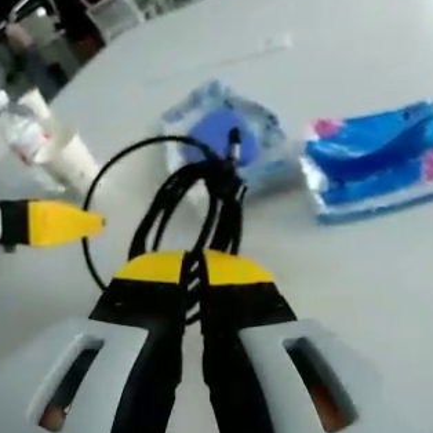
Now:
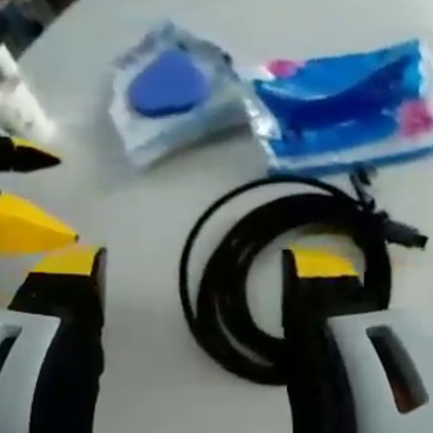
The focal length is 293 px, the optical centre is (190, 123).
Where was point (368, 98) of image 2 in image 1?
[398, 151]
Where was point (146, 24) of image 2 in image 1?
[187, 79]
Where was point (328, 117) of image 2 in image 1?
[366, 170]
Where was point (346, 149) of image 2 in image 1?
[382, 195]
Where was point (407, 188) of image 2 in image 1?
[430, 224]
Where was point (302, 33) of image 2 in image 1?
[336, 92]
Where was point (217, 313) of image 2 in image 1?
hidden
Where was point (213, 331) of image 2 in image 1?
hidden
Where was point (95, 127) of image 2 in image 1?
[147, 179]
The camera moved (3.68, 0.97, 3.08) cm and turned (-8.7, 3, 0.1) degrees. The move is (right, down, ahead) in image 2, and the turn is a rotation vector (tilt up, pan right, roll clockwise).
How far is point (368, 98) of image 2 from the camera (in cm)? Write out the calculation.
Same point in image 1: (398, 151)
Lens distortion: too large to triangulate
Estimated depth ≈ 17.0 cm
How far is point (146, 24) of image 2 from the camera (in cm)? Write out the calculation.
Same point in image 1: (187, 79)
Lens distortion: too large to triangulate
Estimated depth ≈ 47.1 cm
